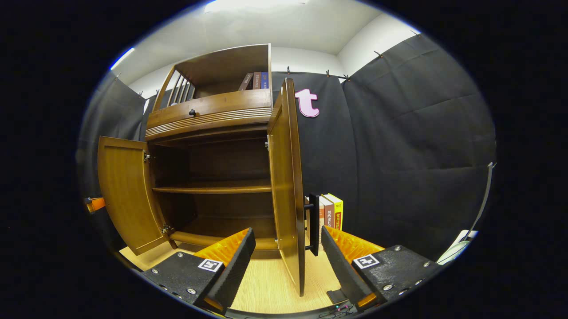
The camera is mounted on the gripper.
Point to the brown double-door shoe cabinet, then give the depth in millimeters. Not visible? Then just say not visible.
(213,177), 809 mm

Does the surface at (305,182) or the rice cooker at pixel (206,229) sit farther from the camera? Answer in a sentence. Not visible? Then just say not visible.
not visible

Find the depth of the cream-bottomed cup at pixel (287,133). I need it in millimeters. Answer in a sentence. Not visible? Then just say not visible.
not visible

